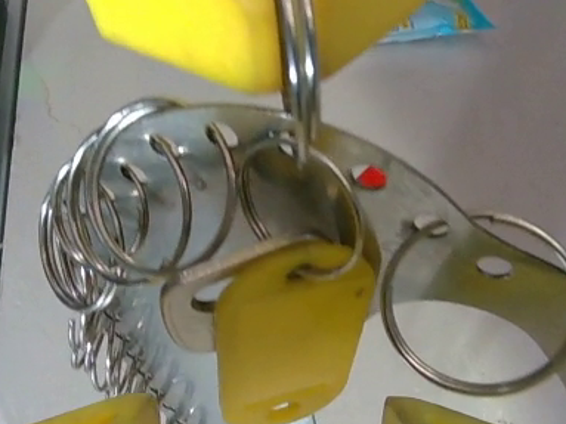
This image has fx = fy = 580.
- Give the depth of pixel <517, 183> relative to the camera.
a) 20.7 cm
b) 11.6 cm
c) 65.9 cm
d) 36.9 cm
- d)
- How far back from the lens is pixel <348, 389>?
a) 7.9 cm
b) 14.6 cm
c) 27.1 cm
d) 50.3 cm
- c)
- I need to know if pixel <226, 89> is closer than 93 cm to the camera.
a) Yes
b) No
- a)
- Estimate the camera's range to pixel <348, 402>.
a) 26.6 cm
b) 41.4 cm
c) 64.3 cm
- a)
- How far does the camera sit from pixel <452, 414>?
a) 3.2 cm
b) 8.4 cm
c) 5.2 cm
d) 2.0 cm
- b)
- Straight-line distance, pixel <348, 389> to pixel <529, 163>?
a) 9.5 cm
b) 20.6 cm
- b)
